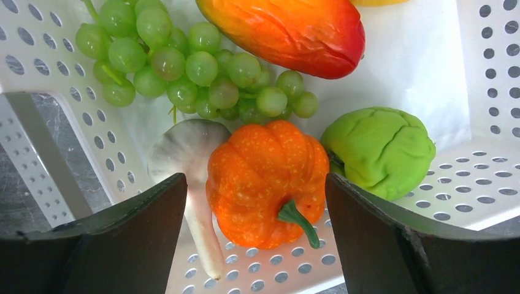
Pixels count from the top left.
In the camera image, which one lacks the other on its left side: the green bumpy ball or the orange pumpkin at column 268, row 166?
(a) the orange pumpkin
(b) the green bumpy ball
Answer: a
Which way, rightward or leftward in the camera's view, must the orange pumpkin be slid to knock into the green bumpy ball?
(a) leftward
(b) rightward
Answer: b
